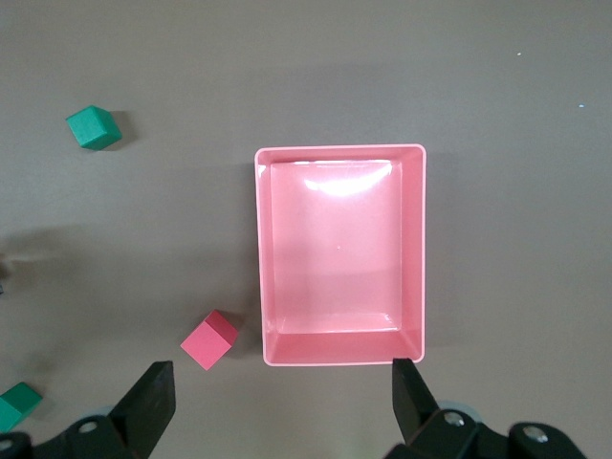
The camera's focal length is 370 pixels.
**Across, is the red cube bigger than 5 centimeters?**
yes

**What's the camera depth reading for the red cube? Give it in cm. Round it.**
59

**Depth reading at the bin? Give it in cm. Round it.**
55

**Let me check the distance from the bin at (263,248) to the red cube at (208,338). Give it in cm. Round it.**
18

